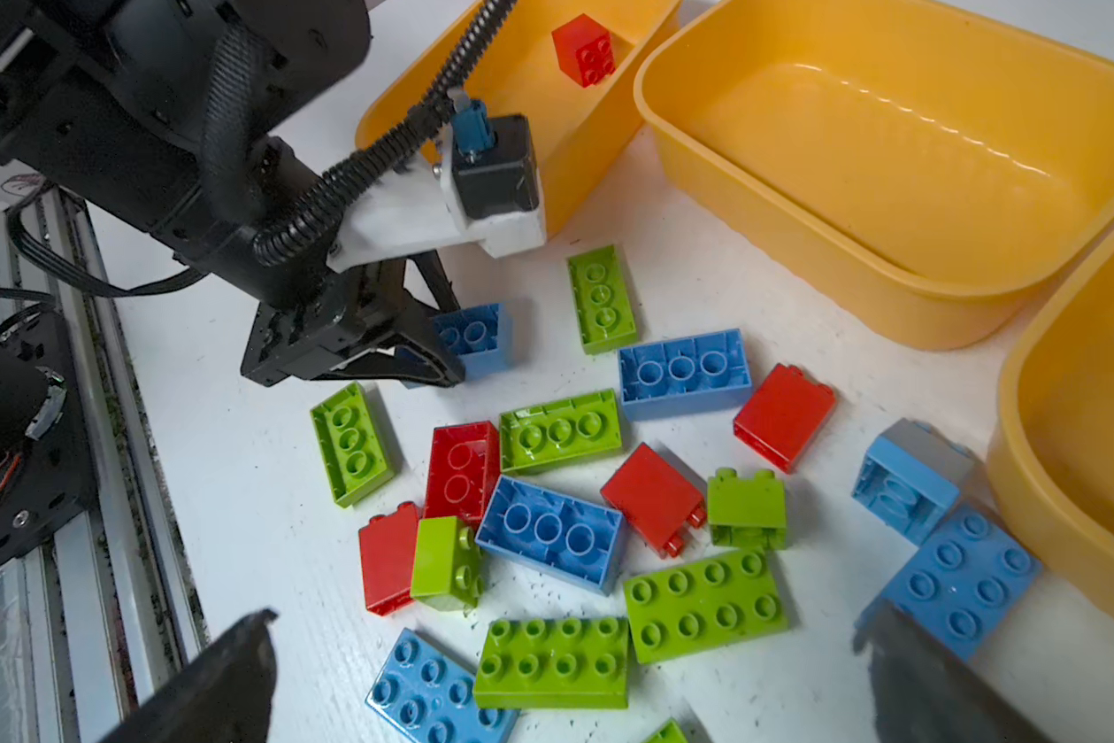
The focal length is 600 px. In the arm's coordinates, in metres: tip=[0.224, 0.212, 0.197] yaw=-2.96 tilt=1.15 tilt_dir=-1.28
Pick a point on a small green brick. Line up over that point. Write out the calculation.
Small green brick: pixel (710, 603)
Going straight down, the gripper lands at: (676, 734)
Offset right in the picture: about 0.019 m
Offset up in the picture: about 0.042 m
Picture right, in the arm's axes = (cos(yaw), sin(yaw)) = (cos(-2.96), sin(-2.96)) = (-0.984, -0.181)
Picture up, in the arm's axes = (-sin(yaw), cos(yaw)) = (0.181, -0.984)
Move = offset right * picture right + offset up * picture up = 0.019 * (-0.984, -0.181) + 0.042 * (0.181, -0.984) = (-0.011, -0.045) m
New position = tip + move = (0.224, 0.212) + (-0.011, -0.045) = (0.213, 0.167) m
Length of the move = sqrt((-0.011)^2 + (-0.045)^2) = 0.046 m
Already lined up (within 0.02 m)? 0.046 >= 0.02, so no
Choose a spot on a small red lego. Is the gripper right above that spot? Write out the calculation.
Small red lego: pixel (391, 533)
Going straight down, the gripper lands at: (676, 734)
Offset right in the picture: about -0.133 m
Offset up in the picture: about 0.081 m
Picture right, in the arm's axes = (cos(yaw), sin(yaw)) = (cos(-2.96), sin(-2.96)) = (-0.984, -0.181)
Picture up, in the arm's axes = (-sin(yaw), cos(yaw)) = (0.181, -0.984)
Move = offset right * picture right + offset up * picture up = -0.133 * (-0.984, -0.181) + 0.081 * (0.181, -0.984) = (0.146, -0.056) m
New position = tip + move = (0.224, 0.212) + (0.146, -0.056) = (0.370, 0.156) m
Length of the move = sqrt(0.146^2 + (-0.056)^2) = 0.156 m
Lined up (within 0.02 m)? 0.156 >= 0.02, so no
